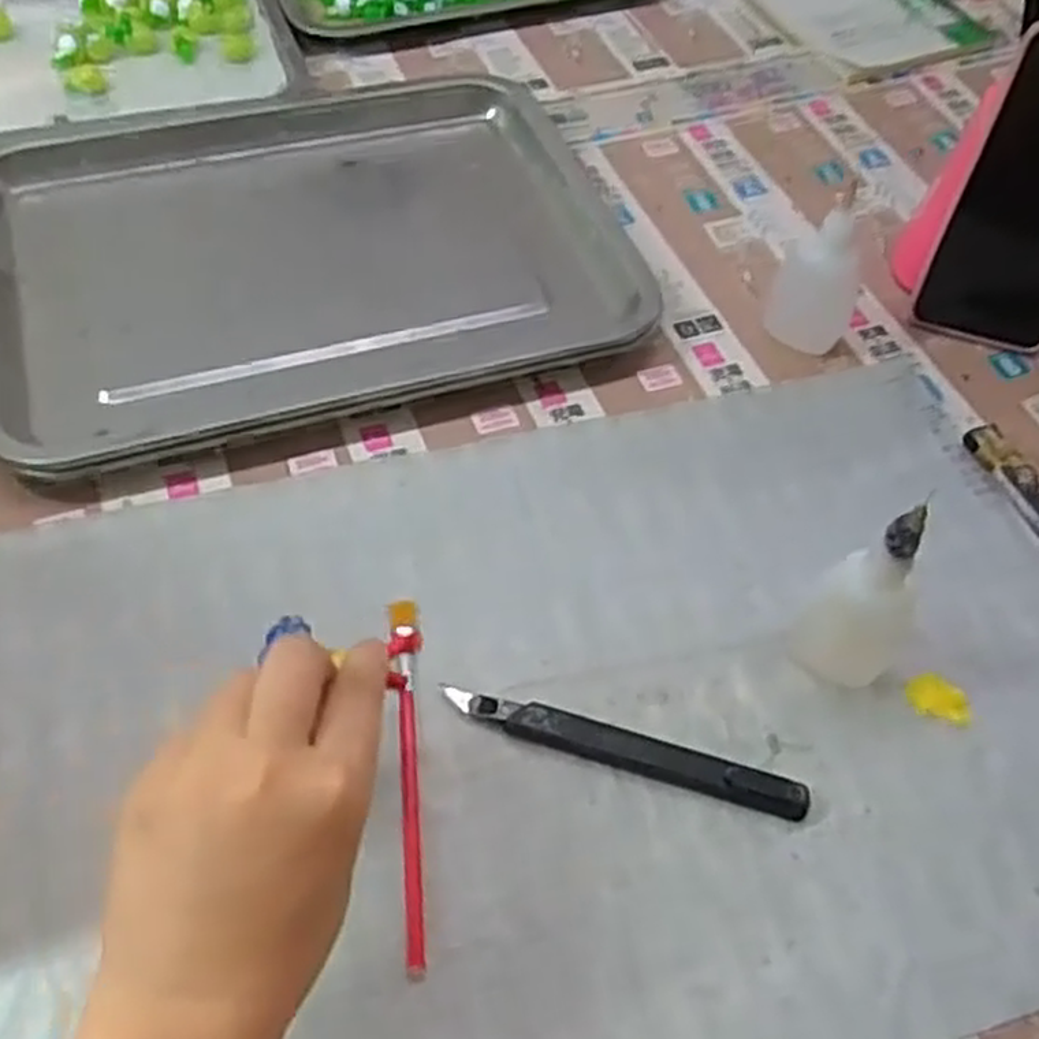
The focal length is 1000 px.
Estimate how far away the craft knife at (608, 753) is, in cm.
40.4
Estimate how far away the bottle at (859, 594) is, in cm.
40.6
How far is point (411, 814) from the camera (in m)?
0.392
